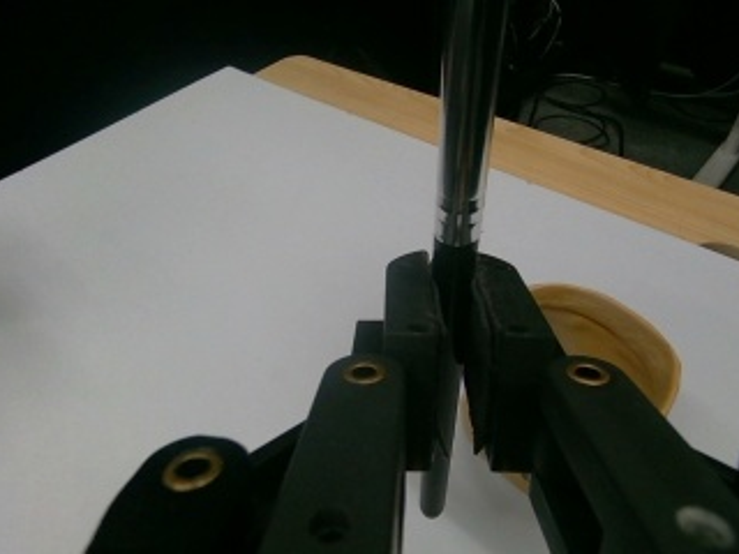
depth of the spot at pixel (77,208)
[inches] approximately 17 inches
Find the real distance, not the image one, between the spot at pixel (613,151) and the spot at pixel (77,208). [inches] approximately 59 inches
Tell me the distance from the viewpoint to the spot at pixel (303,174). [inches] approximately 17 inches
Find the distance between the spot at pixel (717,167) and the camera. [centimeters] approximately 138 centimeters
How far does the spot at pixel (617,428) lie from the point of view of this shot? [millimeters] approximately 59 millimeters
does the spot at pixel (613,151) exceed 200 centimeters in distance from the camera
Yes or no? no
